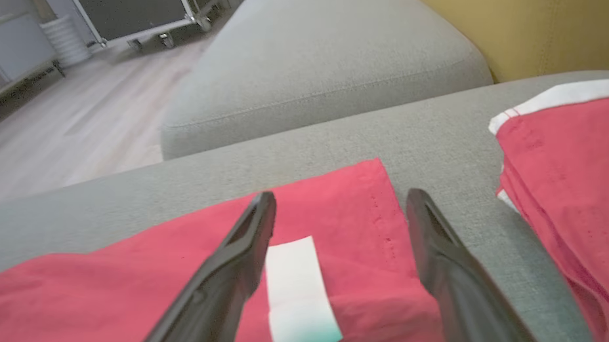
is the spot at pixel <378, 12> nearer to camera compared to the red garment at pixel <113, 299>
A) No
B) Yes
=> A)
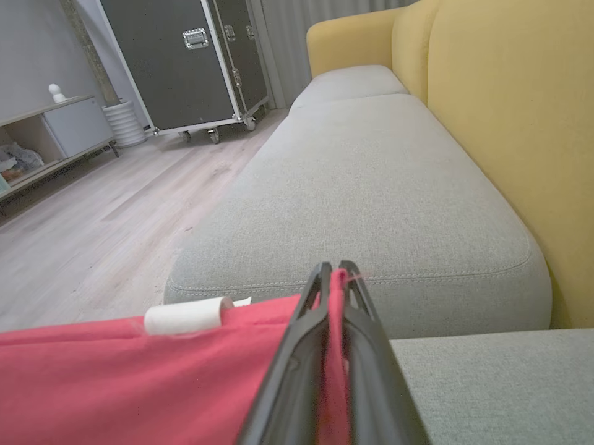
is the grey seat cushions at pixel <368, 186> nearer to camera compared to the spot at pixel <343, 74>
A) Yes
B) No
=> A)
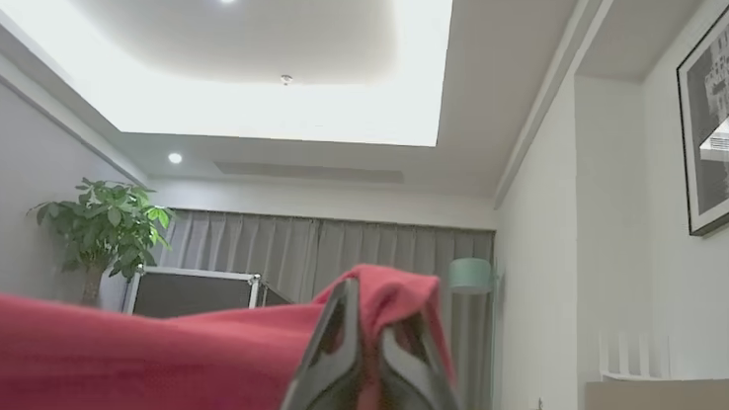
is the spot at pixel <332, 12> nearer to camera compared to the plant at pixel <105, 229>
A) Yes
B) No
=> A)
